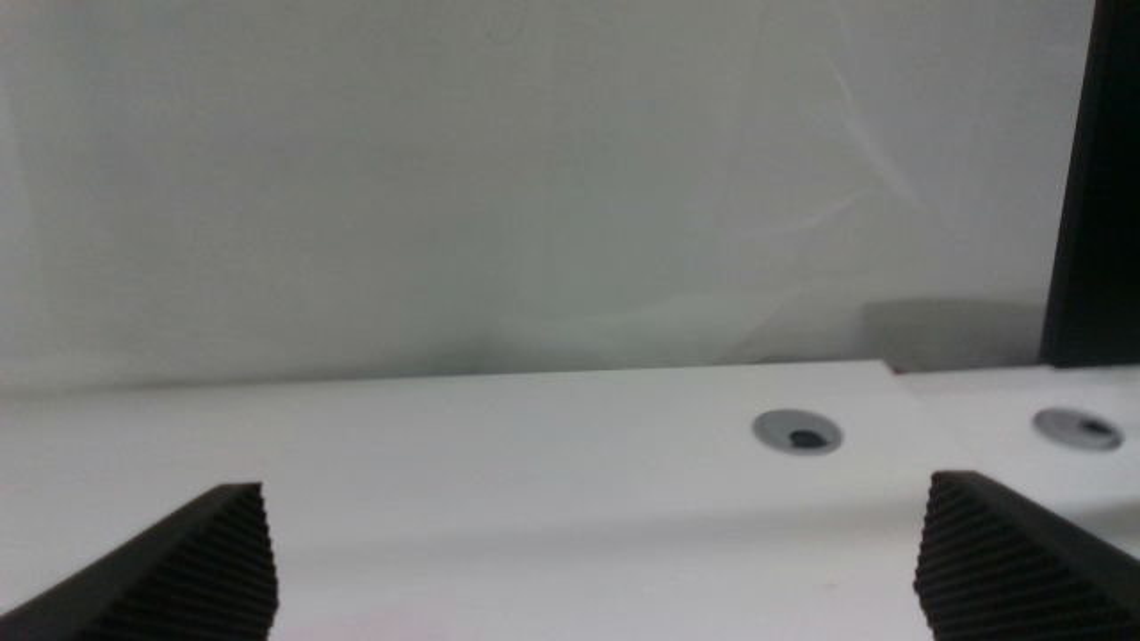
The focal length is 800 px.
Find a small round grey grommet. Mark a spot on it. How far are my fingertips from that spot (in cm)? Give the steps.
Where the fingertips would meet: pixel (608, 542), depth: about 11.9 cm
Small round grey grommet: pixel (802, 433), depth: about 52.9 cm
Ahead = object depth - fingertip depth = 52.9 - 11.9 = 41.0 cm
Right of the fingertips: about 15.3 cm
Down from the fingertips: about 3.9 cm
Total distance = sqrt(ahead^2 + right^2 + down^2) = sqrt(41.0^2 + 15.3^2 + 3.9^2) = 43.9 cm
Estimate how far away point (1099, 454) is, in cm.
51.8
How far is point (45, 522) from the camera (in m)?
0.434
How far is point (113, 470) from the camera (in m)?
0.482
